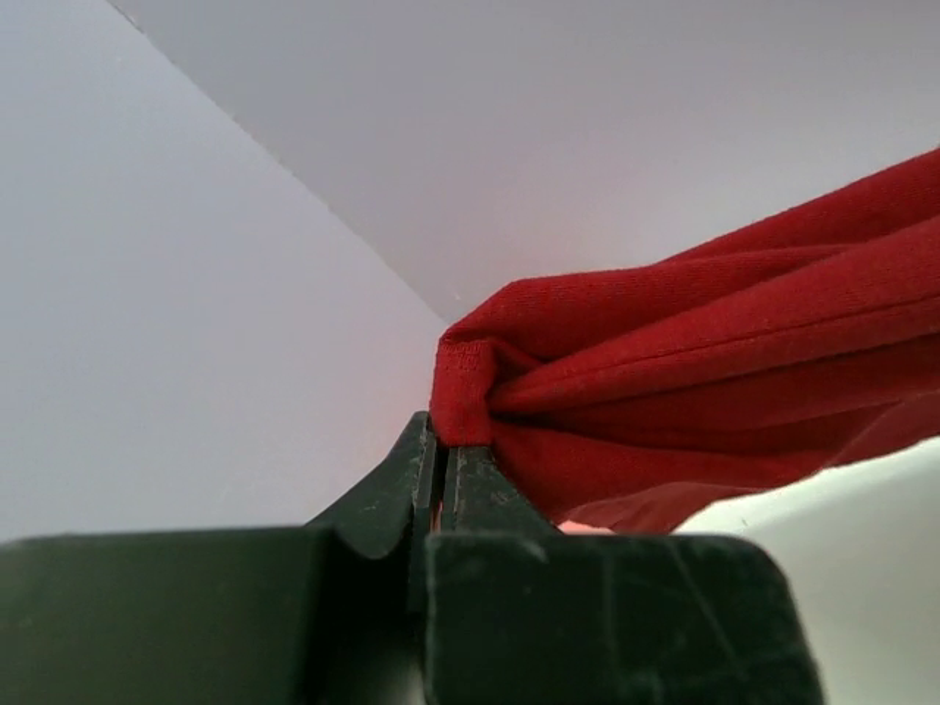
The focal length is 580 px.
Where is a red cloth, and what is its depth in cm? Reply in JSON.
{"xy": [641, 395], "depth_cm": 12.9}
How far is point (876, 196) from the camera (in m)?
0.125
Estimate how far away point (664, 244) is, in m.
0.617
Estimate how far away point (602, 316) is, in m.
0.130
